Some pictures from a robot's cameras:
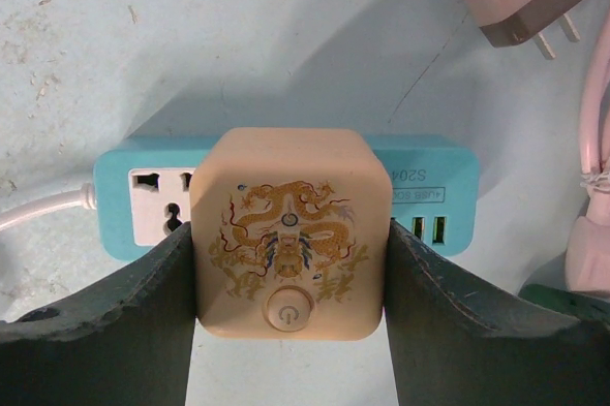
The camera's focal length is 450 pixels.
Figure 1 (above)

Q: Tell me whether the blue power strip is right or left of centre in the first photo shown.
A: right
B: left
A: A
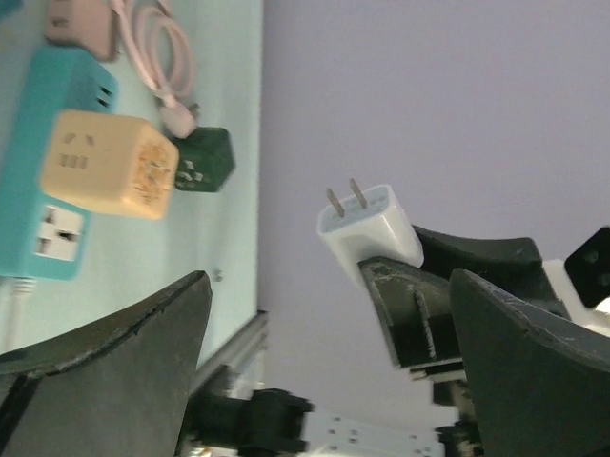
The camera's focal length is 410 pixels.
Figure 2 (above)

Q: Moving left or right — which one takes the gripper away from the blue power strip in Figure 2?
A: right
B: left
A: A
